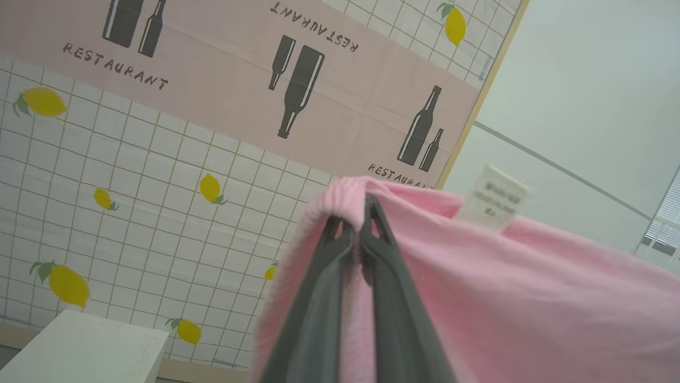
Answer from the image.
Work out whether the white box at pixel [79, 358] or the spot at [192, 322] is the more distant one.
The spot at [192, 322].
How far is the pink banner at pixel [210, 63] from where the picture was taken (inches)?
19 inches.
Taking 53 inches as the threshold, is the spot at [440, 157] beyond it from the camera?
Nope.
